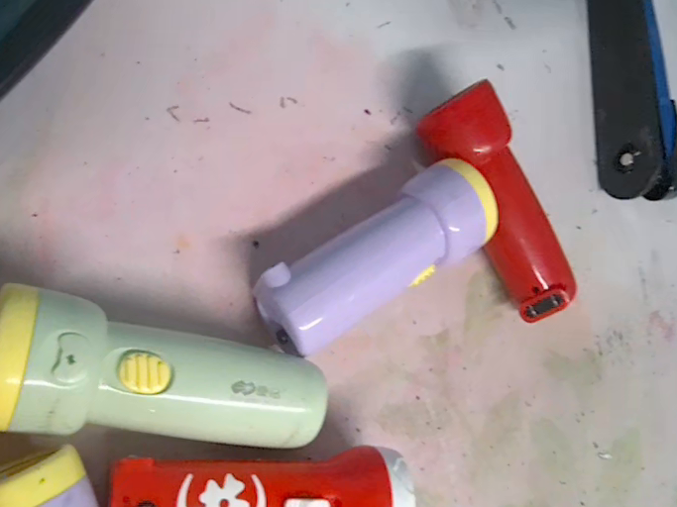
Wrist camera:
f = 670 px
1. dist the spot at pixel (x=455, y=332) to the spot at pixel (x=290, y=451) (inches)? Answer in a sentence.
That's roughly 4.2 inches.
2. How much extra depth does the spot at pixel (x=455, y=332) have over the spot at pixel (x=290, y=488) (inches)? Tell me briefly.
Just about 3.6 inches.
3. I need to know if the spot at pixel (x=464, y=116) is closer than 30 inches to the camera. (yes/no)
Yes
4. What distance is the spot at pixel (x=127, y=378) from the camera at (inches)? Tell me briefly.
About 9.2 inches from the camera.
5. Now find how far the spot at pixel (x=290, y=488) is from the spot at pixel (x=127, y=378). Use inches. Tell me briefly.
Estimated: 2.9 inches.
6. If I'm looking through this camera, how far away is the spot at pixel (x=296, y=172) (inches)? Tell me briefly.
Around 12.7 inches.
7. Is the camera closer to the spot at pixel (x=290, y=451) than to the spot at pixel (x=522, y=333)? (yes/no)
Yes
